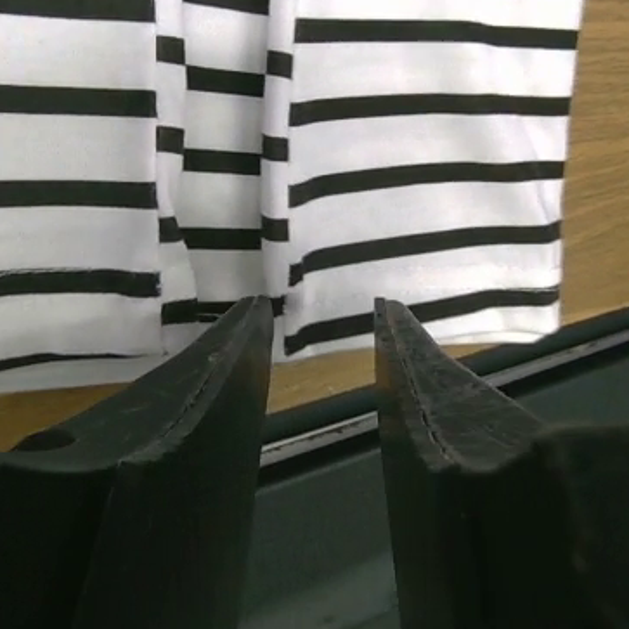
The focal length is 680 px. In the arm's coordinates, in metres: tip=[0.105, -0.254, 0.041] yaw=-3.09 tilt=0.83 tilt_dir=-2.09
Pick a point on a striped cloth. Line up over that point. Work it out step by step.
Striped cloth: pixel (132, 73)
Going straight down, the gripper lands at: (272, 285)
Offset right in the image ~ -0.030 m
Offset up in the image ~ 0.052 m
Image right, in the arm's axes = (cos(yaw), sin(yaw)) = (cos(-3.09), sin(-3.09)) = (-0.999, -0.052)
Image up, in the arm's axes = (-sin(yaw), cos(yaw)) = (0.052, -0.999)
Move = offset right * image right + offset up * image up = -0.030 * (-0.999, -0.052) + 0.052 * (0.052, -0.999) = (0.033, -0.050) m
New position = tip + move = (0.105, -0.254) + (0.033, -0.050) = (0.138, -0.304) m
Distance to move = sqrt(0.033**2 + (-0.050)**2) = 0.060 m
Lined up before the move (within 0.02 m)? 0.060 >= 0.02, so no
